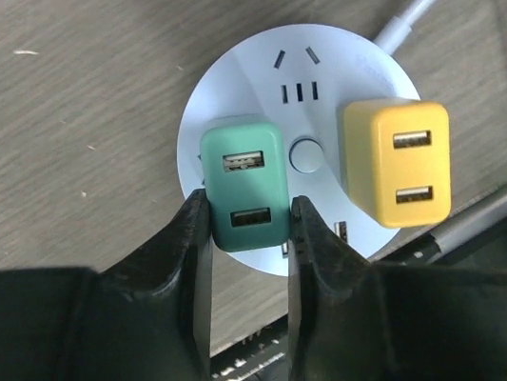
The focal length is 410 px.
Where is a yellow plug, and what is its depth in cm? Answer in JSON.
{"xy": [394, 137], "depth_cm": 12.9}
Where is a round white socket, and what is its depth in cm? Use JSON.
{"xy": [304, 69], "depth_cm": 16.3}
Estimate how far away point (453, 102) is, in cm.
20.3
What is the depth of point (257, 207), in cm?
12.5
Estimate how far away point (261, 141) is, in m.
0.123
